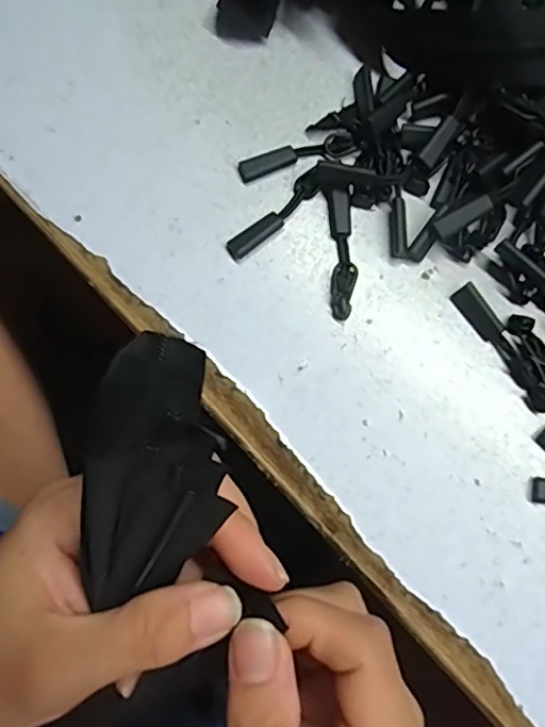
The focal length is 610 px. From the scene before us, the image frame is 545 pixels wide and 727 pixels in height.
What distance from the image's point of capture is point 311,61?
264 mm

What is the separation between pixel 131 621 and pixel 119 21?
24.4 cm

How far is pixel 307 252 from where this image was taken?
249 mm

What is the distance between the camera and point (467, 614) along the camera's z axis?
0.740 feet

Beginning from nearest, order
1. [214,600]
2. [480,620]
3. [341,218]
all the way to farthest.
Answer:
[214,600]
[480,620]
[341,218]

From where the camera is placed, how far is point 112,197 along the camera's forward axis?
25.6 cm

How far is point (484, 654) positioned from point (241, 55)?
259 mm

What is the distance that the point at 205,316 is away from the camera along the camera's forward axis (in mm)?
245

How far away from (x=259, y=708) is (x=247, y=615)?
24 millimetres

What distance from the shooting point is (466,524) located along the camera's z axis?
0.23 meters

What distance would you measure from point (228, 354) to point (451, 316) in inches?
3.58

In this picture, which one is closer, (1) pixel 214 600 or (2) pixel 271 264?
(1) pixel 214 600

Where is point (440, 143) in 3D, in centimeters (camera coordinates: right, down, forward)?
(6.8, -8.9, 24.2)

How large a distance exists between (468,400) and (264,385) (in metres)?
0.08

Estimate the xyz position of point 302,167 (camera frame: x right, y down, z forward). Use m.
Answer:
(0.013, -0.083, 0.255)

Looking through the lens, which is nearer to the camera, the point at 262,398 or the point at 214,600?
the point at 214,600

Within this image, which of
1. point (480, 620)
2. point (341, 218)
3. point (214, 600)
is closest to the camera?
point (214, 600)

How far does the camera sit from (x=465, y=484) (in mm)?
234

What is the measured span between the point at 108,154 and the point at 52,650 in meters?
0.19

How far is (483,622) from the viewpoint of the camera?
225 millimetres

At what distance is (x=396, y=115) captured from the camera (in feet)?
0.81

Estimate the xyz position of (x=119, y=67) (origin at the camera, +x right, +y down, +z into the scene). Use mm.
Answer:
(-67, -131, 266)
